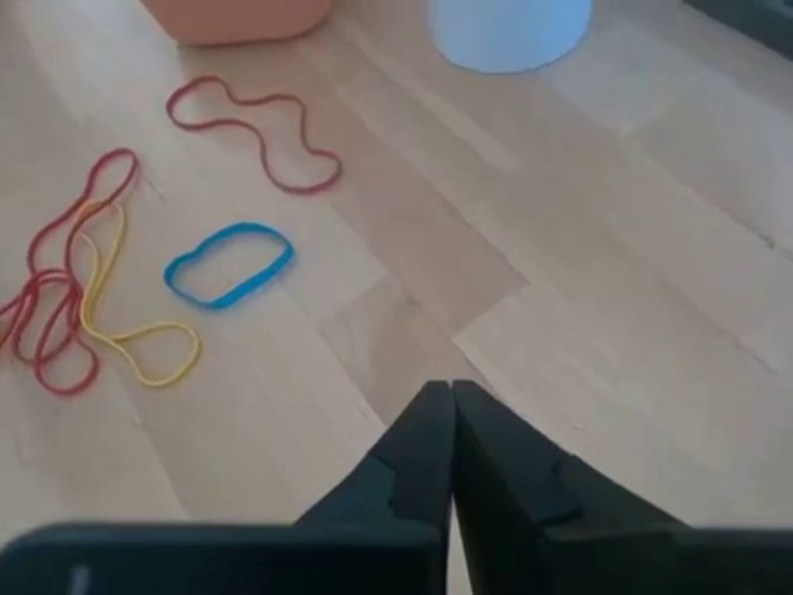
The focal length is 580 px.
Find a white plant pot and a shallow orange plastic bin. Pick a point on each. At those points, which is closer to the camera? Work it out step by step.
White plant pot: at (498, 36), depth ≈ 31.8 cm
Shallow orange plastic bin: at (221, 25), depth ≈ 37.3 cm
Comparison: 31.8 < 37.3
Closer: white plant pot
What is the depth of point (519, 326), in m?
0.265
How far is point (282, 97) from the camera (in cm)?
36.1
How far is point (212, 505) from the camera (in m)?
0.252
